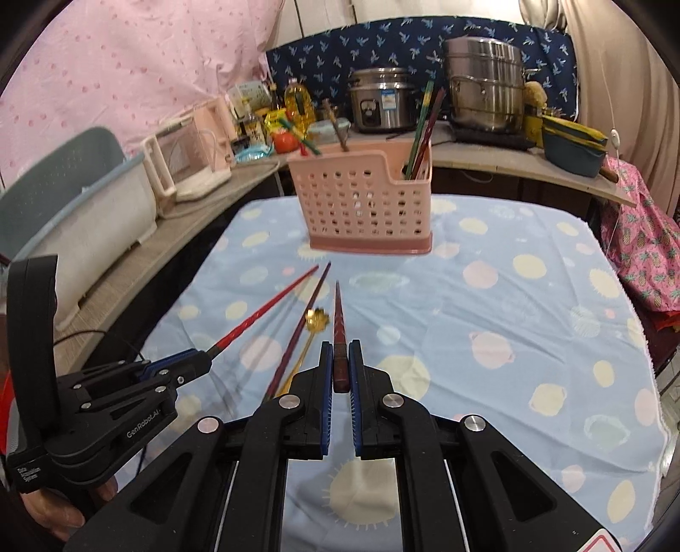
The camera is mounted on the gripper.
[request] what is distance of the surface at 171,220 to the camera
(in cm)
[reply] 49.5 cm.
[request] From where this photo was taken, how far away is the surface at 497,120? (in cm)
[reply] Estimated at 58.1 cm.
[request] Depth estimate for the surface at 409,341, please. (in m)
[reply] Around 0.251 m.
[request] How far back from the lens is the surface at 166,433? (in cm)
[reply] Estimated at 20.2 cm.
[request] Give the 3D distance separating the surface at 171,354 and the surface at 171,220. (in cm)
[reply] Roughly 35.4 cm.
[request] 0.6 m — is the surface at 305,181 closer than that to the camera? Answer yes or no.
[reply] yes
